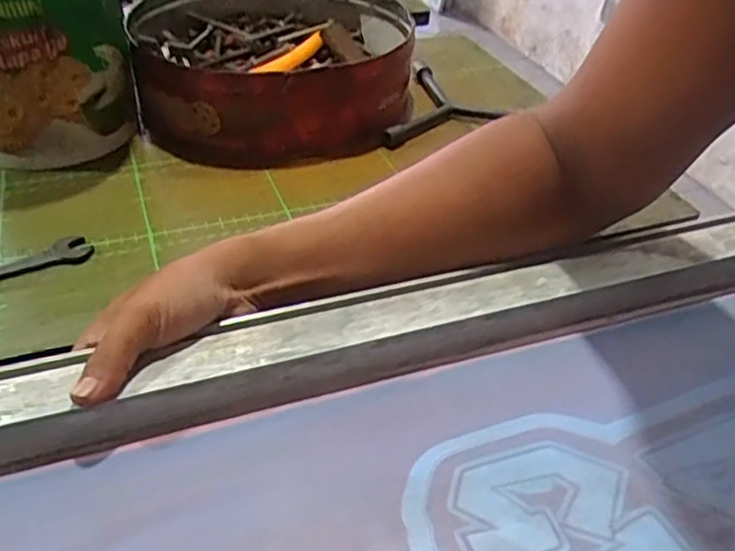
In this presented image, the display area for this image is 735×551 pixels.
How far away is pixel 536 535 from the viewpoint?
0.306m

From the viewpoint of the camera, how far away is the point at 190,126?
54.7cm

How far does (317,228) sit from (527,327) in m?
0.139

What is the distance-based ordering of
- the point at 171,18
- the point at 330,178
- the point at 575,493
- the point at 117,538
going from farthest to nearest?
the point at 171,18
the point at 330,178
the point at 575,493
the point at 117,538

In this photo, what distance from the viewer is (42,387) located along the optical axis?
0.322 m

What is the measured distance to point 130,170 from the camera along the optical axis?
0.535m

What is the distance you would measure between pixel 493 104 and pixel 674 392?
37.0 cm

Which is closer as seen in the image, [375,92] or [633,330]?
[633,330]

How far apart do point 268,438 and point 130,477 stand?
69 millimetres

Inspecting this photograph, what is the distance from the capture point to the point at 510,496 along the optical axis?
32.1 centimetres

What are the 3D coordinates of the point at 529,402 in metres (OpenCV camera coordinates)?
(0.088, 0.070, 0.369)

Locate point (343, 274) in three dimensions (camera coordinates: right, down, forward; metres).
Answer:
(-0.014, -0.001, 0.399)

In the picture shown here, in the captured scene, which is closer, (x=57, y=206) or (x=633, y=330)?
(x=633, y=330)

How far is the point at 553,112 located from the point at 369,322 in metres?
0.163

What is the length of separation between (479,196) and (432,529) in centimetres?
19.6

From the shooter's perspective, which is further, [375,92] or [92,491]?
[375,92]

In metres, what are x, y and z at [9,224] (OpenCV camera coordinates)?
(-0.257, -0.037, 0.469)

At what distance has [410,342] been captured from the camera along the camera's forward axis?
1.227 feet

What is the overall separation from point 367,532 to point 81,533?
0.424ft

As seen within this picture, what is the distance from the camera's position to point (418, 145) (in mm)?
590

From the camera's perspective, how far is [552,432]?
353 millimetres

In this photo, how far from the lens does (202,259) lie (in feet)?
1.225

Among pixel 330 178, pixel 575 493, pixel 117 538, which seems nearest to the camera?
pixel 117 538
